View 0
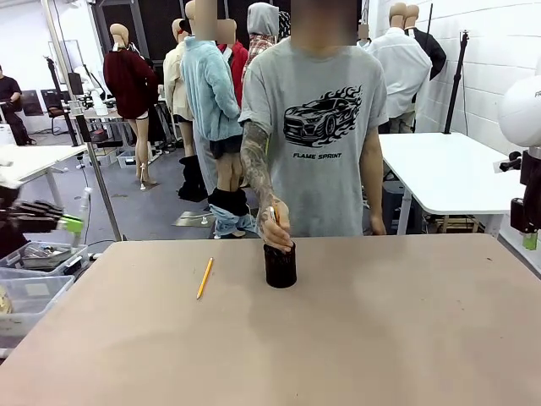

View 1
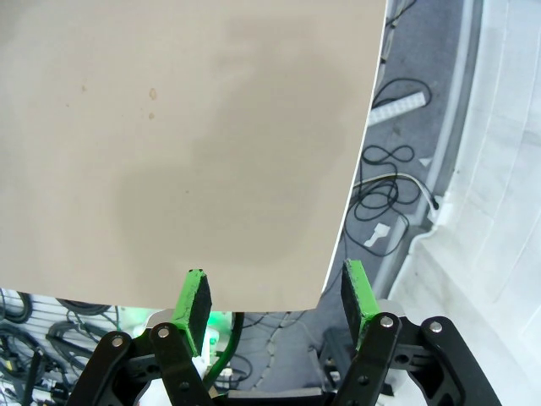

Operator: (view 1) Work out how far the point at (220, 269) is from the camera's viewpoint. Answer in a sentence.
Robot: The depth is 376 mm.
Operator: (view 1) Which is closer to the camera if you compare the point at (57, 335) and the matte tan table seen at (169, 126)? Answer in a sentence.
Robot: That would be the matte tan table seen at (169, 126).
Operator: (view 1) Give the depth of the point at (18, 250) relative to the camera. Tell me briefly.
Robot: Estimated at 320 mm.
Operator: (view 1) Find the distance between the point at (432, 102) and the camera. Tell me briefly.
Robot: About 1257 mm from the camera.
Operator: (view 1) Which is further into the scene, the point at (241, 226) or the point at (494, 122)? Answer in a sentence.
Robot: It's the point at (494, 122).
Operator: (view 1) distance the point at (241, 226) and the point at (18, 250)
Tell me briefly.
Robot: Roughly 321 mm.
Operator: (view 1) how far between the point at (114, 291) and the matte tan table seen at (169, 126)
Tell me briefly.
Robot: Estimated: 240 mm.
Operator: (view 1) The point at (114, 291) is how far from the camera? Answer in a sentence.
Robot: The point at (114, 291) sits about 371 mm away.
